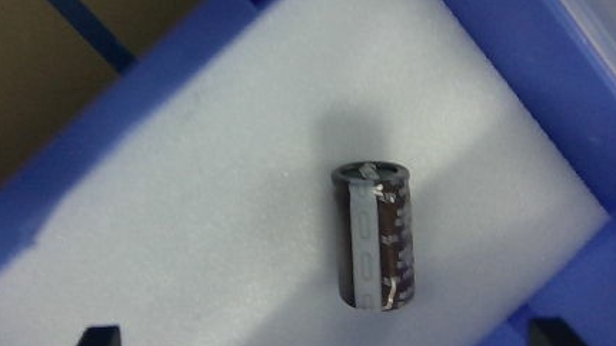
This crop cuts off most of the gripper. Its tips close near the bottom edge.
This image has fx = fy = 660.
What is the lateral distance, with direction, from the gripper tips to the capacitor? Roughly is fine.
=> right: 1 inch
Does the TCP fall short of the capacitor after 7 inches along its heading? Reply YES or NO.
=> NO
